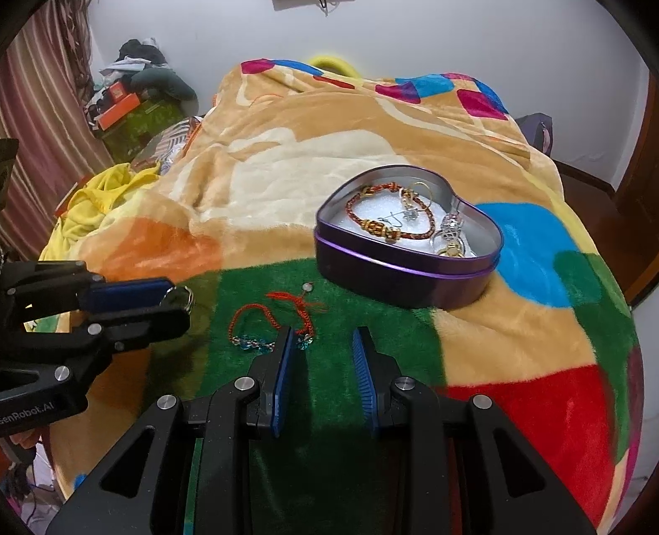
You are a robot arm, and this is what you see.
The surface at 422,295 lies at a distance from the surface at 228,439 of about 10.0 cm.
The surface at 294,222 has a depth from the camera of 17.7 cm.
Measured in 3D, the distance from the surface at 132,201 to the surface at 191,367 is 17.4 cm.
In this image, the depth of the surface at 228,439 is roughly 5.2 cm.
From the viewpoint, the surface at 240,229 is farther than the surface at 422,295 by approximately 5.5 cm.
The camera sees the surface at 132,201 at a depth of 18.2 cm.
Between the surface at 248,232 and the surface at 191,367, the nearer to the camera turns out to be the surface at 191,367.
The estimated distance from the surface at 248,232 to the surface at 240,229 is 0.7 cm.
